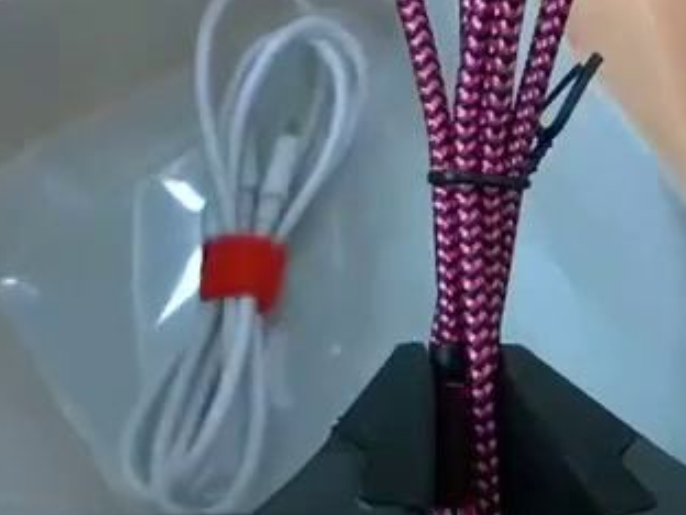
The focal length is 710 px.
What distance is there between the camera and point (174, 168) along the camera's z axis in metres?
0.19

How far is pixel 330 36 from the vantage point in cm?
19.3

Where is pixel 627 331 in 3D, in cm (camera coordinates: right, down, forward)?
(7.5, 1.9, 18.0)

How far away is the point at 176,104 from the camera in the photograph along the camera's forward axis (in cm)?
19.0

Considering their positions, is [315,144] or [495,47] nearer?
[495,47]

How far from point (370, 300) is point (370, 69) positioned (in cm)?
6.4

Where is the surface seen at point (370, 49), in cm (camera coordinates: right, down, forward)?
(0.8, -5.8, 19.8)

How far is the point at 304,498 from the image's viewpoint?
0.206ft

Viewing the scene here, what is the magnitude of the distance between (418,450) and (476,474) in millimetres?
17

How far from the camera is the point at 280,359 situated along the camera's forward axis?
6.89 inches

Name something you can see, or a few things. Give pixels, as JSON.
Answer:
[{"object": "maroon cable", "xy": [476, 102]}, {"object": "black tie", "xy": [478, 179]}, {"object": "red tie", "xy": [240, 271]}]

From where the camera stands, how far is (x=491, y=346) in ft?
0.29

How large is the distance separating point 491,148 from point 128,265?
0.12 metres

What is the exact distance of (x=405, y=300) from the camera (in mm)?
180

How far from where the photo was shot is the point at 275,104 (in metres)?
0.19

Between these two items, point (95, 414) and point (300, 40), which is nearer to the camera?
point (95, 414)

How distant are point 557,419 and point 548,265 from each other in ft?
0.37

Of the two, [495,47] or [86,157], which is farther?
[86,157]
